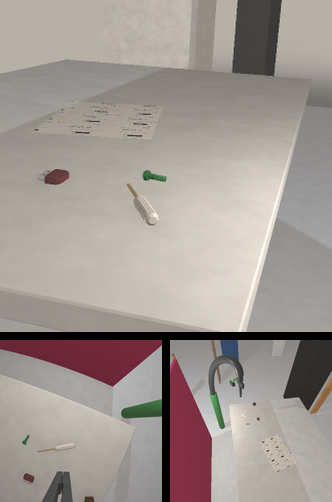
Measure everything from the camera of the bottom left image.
### Camera-to-plug at (28,478) range?
approximately 38.4 cm

### I want to know how far the bolt at (25,440) is from the plug at (28,478).
approximately 12.9 cm

### At what distance from the camera does the bolt at (25,440) appear?
approximately 38.5 cm

